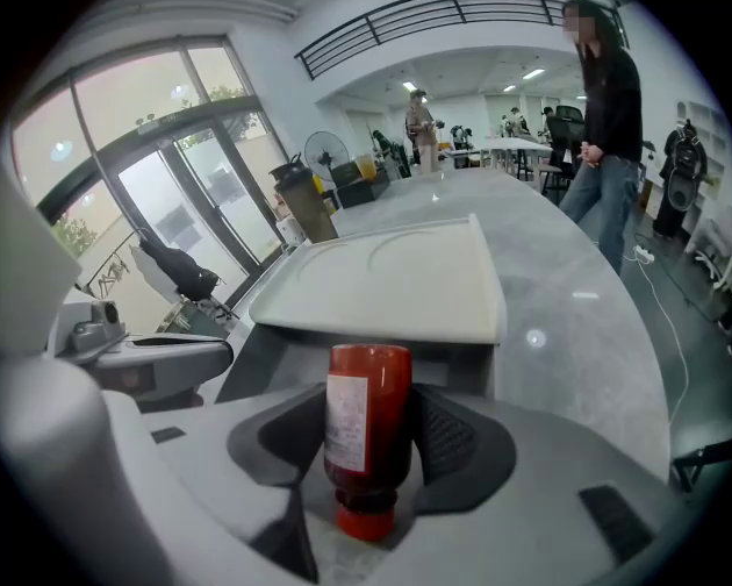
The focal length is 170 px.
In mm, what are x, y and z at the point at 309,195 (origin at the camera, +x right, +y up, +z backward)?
(-119, 205, -338)

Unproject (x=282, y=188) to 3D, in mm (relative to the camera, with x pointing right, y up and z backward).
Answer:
(-168, 211, -310)

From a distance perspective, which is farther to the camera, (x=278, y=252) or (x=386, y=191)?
(x=278, y=252)

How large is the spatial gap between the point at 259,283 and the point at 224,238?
0.846 meters

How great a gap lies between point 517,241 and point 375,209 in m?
0.403

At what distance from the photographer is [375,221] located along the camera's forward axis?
1.439 ft

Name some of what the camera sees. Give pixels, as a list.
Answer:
- box (389, 281)
- small red bottle (367, 433)
- person (607, 105)

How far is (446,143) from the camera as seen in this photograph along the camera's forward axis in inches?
206.63

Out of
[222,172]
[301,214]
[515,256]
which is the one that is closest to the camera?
[515,256]

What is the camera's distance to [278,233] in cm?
284.0

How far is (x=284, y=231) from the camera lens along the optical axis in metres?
2.407

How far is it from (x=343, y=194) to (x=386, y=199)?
17.3cm

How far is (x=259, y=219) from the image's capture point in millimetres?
2543

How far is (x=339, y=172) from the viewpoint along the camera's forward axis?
9.381 feet

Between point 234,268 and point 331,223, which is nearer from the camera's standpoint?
point 331,223

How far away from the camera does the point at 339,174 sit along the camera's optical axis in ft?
9.441

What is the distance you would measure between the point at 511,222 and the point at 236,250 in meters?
3.021

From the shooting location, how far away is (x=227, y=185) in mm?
1984
